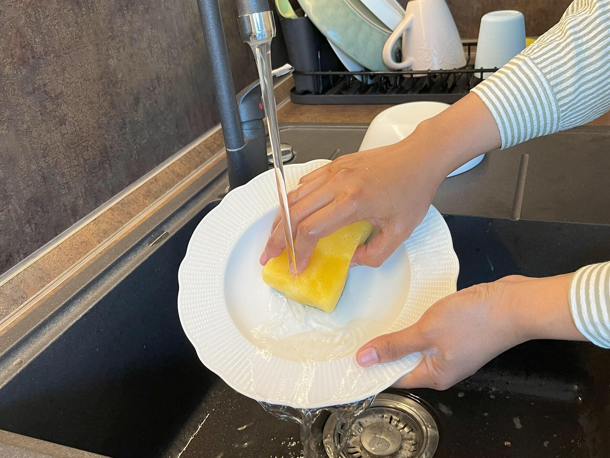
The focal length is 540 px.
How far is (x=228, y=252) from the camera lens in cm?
65

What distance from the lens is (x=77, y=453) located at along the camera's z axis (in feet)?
1.50

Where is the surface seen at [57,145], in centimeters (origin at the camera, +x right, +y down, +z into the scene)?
(-34, -11, 73)

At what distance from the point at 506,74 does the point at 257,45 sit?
33 cm

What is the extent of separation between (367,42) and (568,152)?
0.47m

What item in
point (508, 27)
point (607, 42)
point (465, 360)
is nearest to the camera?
point (465, 360)

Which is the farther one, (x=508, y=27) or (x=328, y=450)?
(x=508, y=27)

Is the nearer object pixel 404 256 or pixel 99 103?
pixel 404 256

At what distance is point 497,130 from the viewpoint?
651 millimetres

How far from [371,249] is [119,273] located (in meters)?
0.32

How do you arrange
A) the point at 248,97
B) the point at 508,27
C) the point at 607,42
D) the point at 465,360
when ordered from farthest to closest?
1. the point at 508,27
2. the point at 248,97
3. the point at 607,42
4. the point at 465,360

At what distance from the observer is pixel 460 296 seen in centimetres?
51

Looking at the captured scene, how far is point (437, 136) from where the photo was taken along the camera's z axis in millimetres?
640

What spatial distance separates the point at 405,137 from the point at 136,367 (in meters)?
0.46

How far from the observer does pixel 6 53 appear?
65cm

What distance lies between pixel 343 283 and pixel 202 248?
175 mm

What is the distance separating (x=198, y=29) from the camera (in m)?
0.97

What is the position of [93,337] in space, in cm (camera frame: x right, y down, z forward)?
(-25, 13, 64)

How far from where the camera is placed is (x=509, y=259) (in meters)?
0.74

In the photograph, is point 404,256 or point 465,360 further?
point 404,256

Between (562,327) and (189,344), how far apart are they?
1.74 ft

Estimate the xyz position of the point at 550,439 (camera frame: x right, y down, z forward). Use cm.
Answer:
(30, 26, 67)

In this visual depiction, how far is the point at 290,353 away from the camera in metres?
0.57
